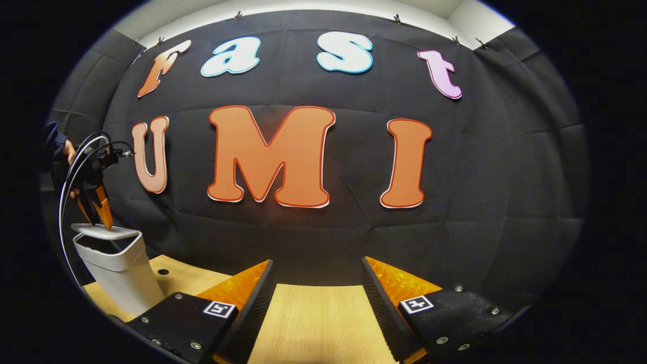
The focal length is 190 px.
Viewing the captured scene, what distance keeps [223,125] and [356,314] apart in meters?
0.769

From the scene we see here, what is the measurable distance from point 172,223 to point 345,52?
0.913 metres

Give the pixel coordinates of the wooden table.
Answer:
(310, 325)

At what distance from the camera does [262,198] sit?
48.6cm

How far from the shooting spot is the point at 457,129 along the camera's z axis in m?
0.491

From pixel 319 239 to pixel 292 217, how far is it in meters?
0.113

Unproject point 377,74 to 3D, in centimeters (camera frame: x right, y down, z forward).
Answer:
(17.3, -37.1, 46.2)

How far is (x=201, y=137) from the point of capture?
1.498 feet

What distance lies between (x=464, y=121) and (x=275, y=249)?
2.663ft

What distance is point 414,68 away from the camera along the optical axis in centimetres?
46.5

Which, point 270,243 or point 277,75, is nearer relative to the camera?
point 277,75

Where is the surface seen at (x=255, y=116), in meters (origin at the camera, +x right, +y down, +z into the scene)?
(-0.183, -0.204, 0.457)

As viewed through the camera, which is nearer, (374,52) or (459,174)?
(374,52)

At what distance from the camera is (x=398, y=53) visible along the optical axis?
460mm

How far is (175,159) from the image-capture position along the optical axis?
0.460 meters

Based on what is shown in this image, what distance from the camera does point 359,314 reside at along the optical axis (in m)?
0.443

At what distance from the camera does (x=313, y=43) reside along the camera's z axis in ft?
1.473

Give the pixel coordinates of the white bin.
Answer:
(115, 267)

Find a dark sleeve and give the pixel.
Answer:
(52, 136)

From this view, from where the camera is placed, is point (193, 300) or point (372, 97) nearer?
point (193, 300)

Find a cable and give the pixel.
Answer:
(63, 197)
